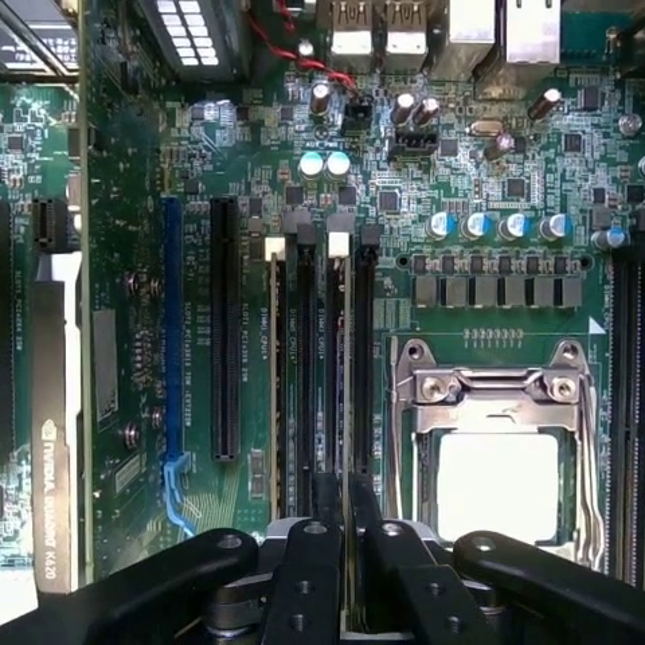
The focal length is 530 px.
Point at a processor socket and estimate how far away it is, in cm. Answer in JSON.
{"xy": [493, 470], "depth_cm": 18.4}
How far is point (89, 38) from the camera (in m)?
0.118
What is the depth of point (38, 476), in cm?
11.9
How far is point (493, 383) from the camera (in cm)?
18.7
